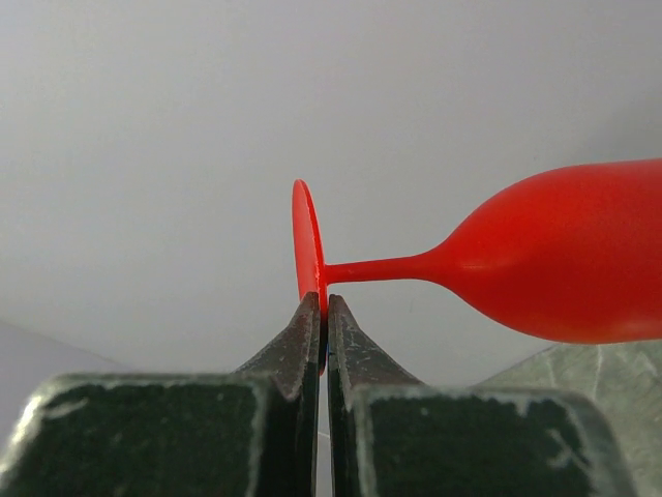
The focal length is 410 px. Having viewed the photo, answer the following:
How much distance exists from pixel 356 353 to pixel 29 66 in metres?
0.378

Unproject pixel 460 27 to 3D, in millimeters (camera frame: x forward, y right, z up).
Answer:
(309, 101, 172)

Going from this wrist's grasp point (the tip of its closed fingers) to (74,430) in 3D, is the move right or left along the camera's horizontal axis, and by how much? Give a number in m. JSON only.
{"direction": "left", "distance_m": 0.021}

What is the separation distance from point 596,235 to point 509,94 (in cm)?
24.1

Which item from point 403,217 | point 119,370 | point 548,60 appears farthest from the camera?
point 119,370

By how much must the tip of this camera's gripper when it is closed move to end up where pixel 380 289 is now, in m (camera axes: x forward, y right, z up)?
(0.341, 0.059, -0.027)

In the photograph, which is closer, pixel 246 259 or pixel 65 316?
pixel 246 259

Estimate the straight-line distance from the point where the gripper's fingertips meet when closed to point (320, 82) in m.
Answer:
0.245

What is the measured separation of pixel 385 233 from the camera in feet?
1.432

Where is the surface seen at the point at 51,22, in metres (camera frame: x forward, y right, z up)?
(0.303, -0.210, 0.173)

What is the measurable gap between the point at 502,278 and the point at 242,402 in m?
0.142

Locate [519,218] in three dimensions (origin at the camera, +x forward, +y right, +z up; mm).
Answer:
(158, 74, 13)

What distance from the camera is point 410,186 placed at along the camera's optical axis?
15.75 inches

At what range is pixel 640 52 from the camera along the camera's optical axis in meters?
0.323

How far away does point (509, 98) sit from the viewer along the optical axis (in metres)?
0.346

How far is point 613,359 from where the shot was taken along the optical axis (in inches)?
19.65

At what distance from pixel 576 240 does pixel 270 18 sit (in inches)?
10.69

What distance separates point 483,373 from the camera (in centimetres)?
61.1

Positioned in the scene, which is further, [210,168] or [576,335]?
[210,168]

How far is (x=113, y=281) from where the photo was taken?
46.2 cm

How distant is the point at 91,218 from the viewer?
1.345ft

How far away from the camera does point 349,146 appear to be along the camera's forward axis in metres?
0.371

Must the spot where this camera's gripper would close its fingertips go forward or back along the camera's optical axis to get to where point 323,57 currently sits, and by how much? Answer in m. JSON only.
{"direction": "forward", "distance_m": 0.174}

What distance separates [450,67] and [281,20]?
0.458 feet

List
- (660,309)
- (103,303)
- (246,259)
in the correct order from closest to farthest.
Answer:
(660,309)
(246,259)
(103,303)

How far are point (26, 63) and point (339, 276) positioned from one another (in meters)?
0.335

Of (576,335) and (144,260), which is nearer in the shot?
(576,335)
